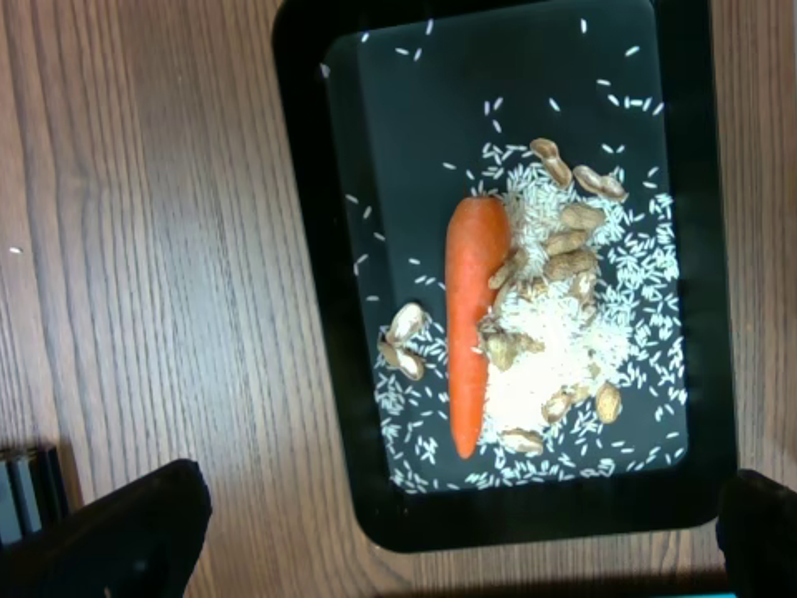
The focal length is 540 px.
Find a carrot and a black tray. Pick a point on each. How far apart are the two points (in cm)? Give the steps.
Carrot: pixel (480, 230), depth ~ 25.5 cm
Black tray: pixel (660, 499), depth ~ 29.5 cm
Offset across the image ~ 17.4 cm
Depth offset = 29.5 - 25.5 = 4.0 cm
Total distance = sqrt(offset across the image**2 + depth offset**2) = sqrt(17.4**2 + 4.0**2) = 17.9 cm
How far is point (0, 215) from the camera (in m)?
0.295
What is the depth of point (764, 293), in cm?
28.0
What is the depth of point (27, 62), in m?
0.281
